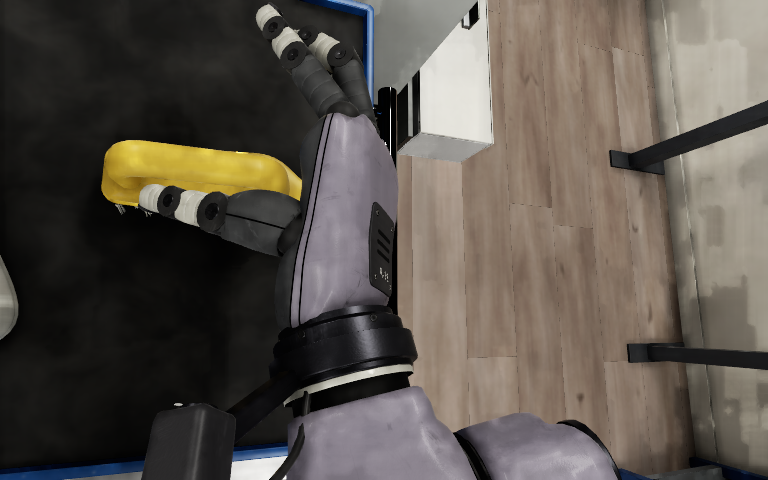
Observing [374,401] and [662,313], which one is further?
[662,313]

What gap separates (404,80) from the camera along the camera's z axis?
84.9cm

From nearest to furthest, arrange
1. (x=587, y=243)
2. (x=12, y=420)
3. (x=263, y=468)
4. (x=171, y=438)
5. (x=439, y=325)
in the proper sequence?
(x=171, y=438)
(x=12, y=420)
(x=263, y=468)
(x=439, y=325)
(x=587, y=243)

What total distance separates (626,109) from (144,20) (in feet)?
6.538

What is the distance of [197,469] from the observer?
0.384ft

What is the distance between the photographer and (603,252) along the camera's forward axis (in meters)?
1.745

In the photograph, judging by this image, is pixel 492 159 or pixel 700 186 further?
pixel 700 186

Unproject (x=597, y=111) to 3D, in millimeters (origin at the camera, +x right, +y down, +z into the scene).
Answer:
(878, -529, 1860)

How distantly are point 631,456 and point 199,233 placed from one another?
70.99 inches

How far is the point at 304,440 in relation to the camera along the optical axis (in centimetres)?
16.4

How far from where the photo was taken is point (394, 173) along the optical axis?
245 mm

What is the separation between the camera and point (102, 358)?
0.363 metres

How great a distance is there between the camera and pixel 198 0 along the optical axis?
44.0 centimetres

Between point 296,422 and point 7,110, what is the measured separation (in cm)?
38.0

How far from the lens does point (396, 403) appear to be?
173mm

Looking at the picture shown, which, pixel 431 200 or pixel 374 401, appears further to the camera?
pixel 431 200

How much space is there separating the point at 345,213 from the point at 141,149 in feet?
0.683

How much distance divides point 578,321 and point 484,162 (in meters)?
0.672

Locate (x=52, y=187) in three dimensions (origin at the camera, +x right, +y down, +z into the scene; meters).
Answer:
(-0.271, -0.043, 0.370)

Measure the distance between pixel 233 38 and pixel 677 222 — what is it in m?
1.981

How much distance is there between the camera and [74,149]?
38.0 cm

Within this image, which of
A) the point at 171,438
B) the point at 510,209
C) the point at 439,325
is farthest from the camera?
the point at 510,209

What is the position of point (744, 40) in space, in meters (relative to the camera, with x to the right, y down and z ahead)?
(1.348, -0.746, 1.690)
